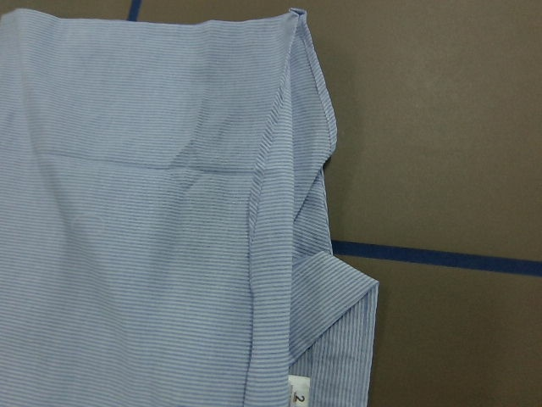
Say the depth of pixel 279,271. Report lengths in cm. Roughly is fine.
26 cm

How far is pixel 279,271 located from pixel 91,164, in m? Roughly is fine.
0.18 m

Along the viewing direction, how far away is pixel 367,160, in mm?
293 mm

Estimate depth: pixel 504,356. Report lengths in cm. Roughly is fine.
25 cm

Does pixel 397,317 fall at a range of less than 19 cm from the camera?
no

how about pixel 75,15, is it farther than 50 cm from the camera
no

